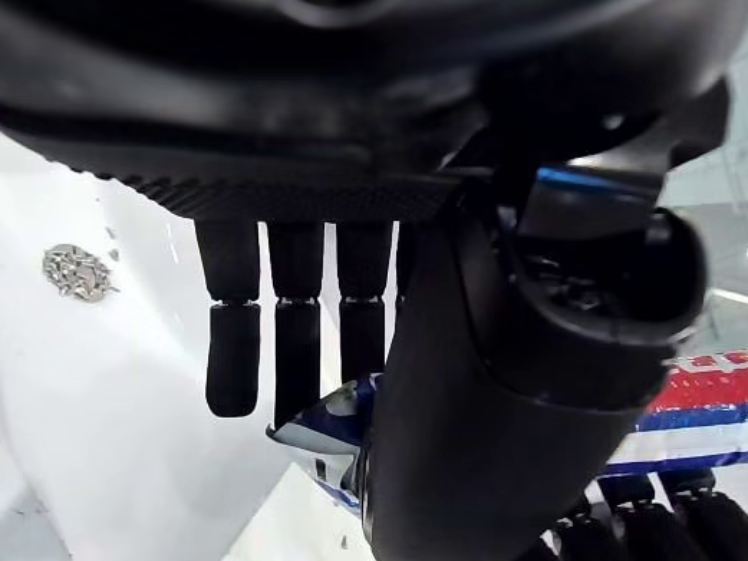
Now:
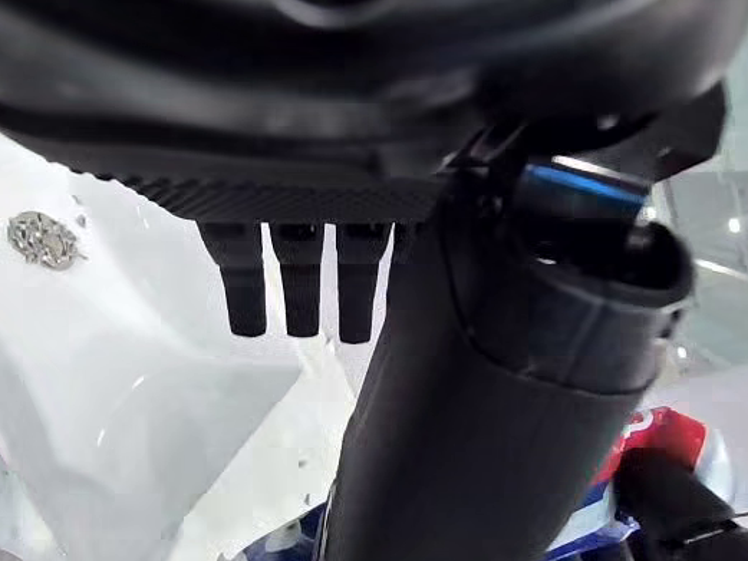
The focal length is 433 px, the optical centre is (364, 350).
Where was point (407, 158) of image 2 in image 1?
on the gripper
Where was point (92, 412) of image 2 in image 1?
[121, 447]
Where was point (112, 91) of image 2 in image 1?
on the gripper
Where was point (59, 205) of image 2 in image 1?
[95, 240]
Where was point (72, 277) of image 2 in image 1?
[104, 310]
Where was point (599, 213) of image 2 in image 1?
on the gripper
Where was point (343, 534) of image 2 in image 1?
moved
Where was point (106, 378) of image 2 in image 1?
[136, 411]
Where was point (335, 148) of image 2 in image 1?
on the gripper
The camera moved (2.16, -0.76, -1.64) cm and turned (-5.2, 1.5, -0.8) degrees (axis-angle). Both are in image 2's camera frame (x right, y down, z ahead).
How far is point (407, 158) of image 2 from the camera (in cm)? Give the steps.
Match in image 1: it moves with the camera, so can't triangulate
Depth by eye ≈ 5.2 cm
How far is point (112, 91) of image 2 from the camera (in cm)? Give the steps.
Match in image 1: it moves with the camera, so can't triangulate
Depth by eye ≈ 4.5 cm
